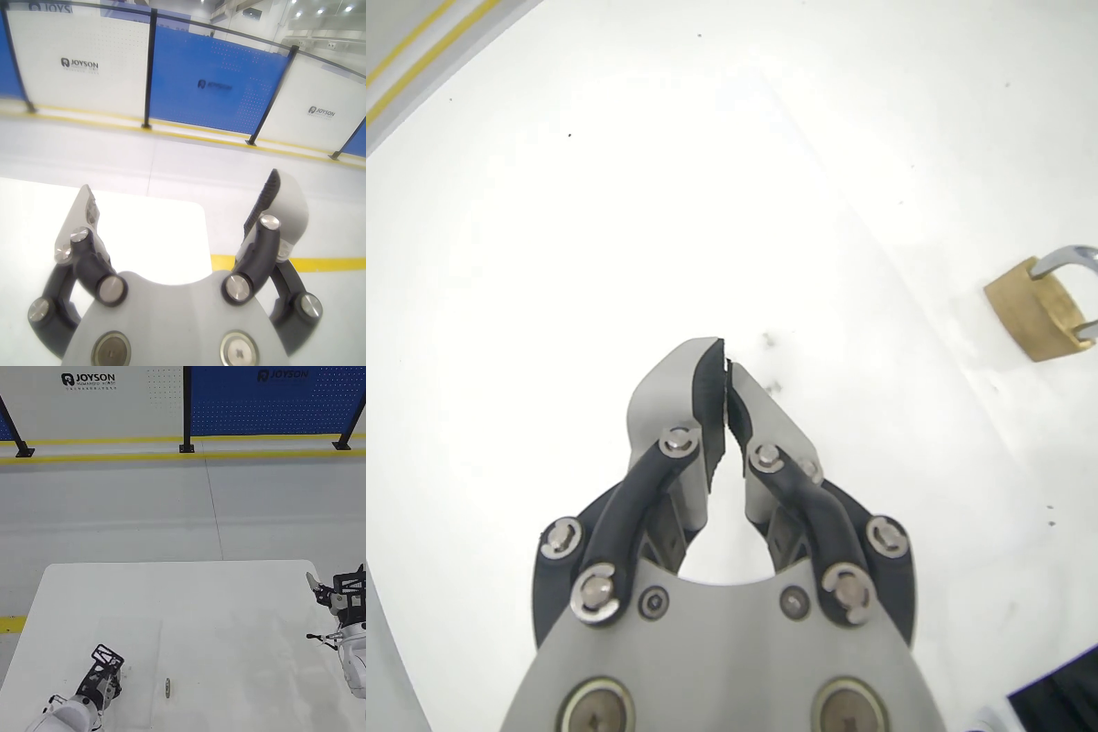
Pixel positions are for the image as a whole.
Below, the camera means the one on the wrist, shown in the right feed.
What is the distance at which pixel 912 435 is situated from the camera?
0.164m

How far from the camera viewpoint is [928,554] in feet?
0.504

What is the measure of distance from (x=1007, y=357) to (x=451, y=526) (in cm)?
35.6

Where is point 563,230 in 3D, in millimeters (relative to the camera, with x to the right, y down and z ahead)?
(-117, -94, 229)

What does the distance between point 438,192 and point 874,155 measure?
1.099 ft

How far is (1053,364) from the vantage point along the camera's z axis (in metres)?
0.155

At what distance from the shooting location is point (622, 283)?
214mm

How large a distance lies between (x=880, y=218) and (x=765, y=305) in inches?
3.17

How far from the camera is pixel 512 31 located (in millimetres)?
270

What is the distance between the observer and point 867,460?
167 millimetres

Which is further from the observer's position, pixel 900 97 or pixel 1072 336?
pixel 900 97

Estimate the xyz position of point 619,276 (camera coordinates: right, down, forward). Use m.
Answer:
(-0.073, -0.058, 0.215)

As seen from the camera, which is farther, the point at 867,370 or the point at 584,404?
the point at 584,404

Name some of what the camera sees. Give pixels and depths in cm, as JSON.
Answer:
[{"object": "lock", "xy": [1051, 312], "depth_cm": 13.2}, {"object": "worktop", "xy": [522, 243], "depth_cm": 23.5}]

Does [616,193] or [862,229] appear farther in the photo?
[616,193]

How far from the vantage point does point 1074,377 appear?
0.152m

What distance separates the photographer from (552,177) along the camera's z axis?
0.237 m

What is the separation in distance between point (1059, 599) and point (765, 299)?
20.8 cm
